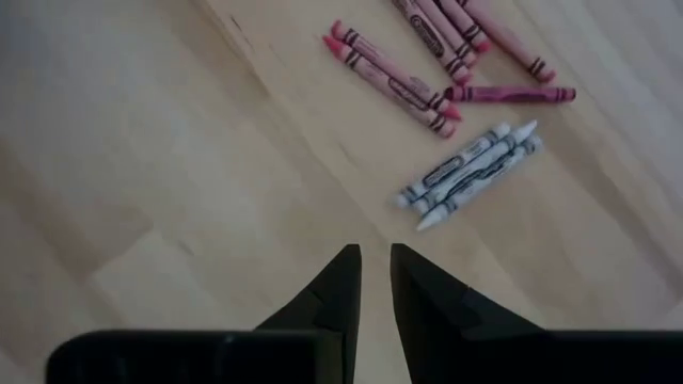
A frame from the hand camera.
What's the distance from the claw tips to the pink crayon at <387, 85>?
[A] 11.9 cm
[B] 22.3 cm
A

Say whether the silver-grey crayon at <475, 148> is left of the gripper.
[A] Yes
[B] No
B

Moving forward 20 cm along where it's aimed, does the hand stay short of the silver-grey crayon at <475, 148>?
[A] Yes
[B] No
B

